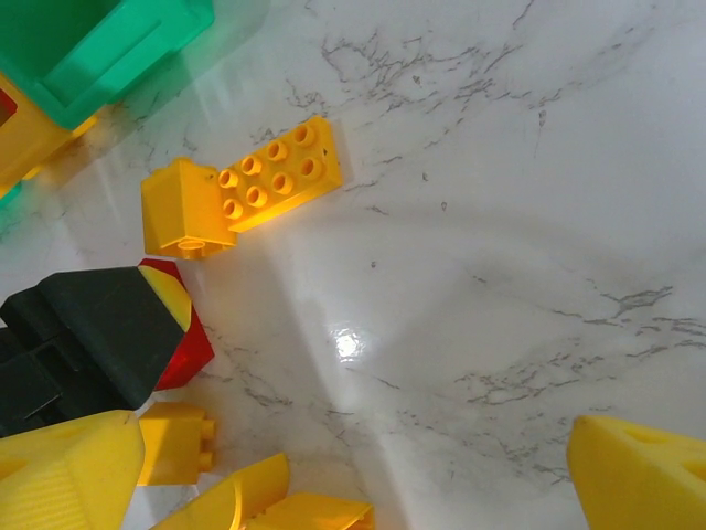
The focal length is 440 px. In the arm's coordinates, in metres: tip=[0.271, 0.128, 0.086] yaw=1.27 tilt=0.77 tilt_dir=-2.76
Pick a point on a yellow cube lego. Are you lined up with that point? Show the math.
Yellow cube lego: at (184, 226)
Spot straight below the gripper: (465, 394)
Gap right in the picture ≈ -0.116 m
Gap up in the picture ≈ 0.069 m
Picture right, in the arm's axes = (cos(yaw), sin(yaw)) = (cos(1.27), sin(1.27)) = (0.296, 0.955)
Picture up, in the arm's axes = (-sin(yaw), cos(yaw)) = (-0.955, 0.296)
Move = gap right * picture right + gap up * picture up = -0.116 * (0.296, 0.955) + 0.069 * (-0.955, 0.296) = (-0.100, -0.090) m
New position = tip + move = (0.271, 0.128) + (-0.100, -0.090) = (0.171, 0.038) m
Distance to move = sqrt((-0.100)^2 + (-0.090)^2) = 0.135 m
Lined up (within 0.02 m)? 0.135 >= 0.02, so no
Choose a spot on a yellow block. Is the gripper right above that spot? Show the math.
Yellow block: at (295, 168)
Spot straight below the gripper: (465, 394)
Gap right in the picture ≈ -0.070 m
Gap up in the picture ≈ 0.094 m
Picture right, in the arm's axes = (cos(yaw), sin(yaw)) = (cos(1.27), sin(1.27)) = (0.296, 0.955)
Picture up, in the arm's axes = (-sin(yaw), cos(yaw)) = (-0.955, 0.296)
Move = gap right * picture right + gap up * picture up = -0.070 * (0.296, 0.955) + 0.094 * (-0.955, 0.296) = (-0.110, -0.039) m
New position = tip + move = (0.271, 0.128) + (-0.110, -0.039) = (0.161, 0.089) m
Distance to move = sqrt((-0.110)^2 + (-0.039)^2) = 0.117 m
Lined up (within 0.02 m)? 0.117 >= 0.02, so no
